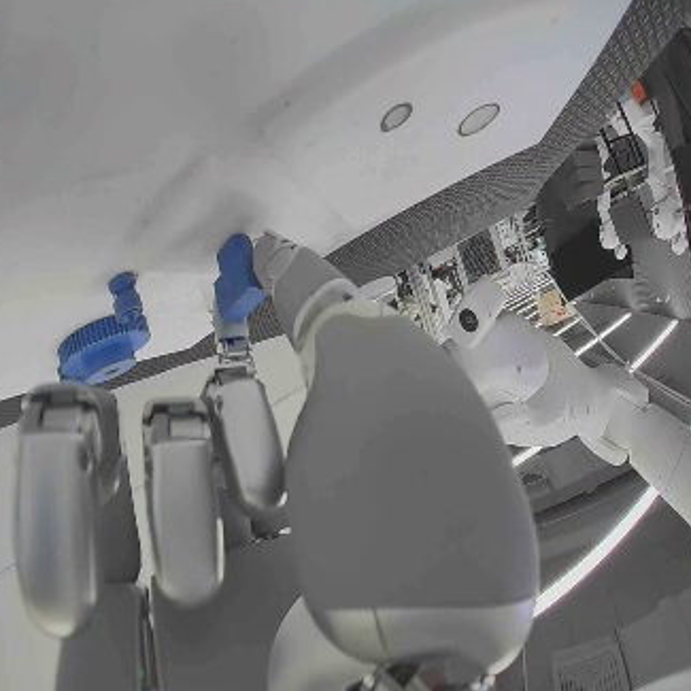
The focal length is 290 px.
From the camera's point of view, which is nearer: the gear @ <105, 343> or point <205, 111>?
Point <205, 111>.
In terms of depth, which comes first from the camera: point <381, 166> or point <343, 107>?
Point <343, 107>.
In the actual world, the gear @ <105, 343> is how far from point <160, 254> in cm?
Approximately 6.7 cm.
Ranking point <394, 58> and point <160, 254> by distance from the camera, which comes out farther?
Point <160, 254>.
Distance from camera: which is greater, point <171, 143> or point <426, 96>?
Point <426, 96>.
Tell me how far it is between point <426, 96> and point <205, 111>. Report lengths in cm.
Approximately 7.6 cm.
